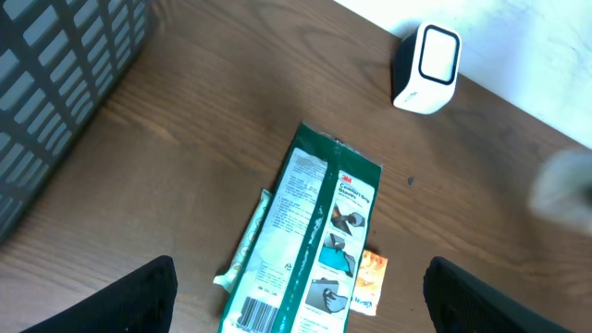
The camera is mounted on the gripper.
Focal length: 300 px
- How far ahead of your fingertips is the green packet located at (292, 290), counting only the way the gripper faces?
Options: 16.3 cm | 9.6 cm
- 16.3 cm
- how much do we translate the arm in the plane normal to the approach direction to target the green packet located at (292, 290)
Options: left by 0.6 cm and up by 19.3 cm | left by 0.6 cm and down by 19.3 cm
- left by 0.6 cm and down by 19.3 cm
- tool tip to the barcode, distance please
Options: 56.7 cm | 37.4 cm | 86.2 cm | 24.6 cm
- 24.6 cm
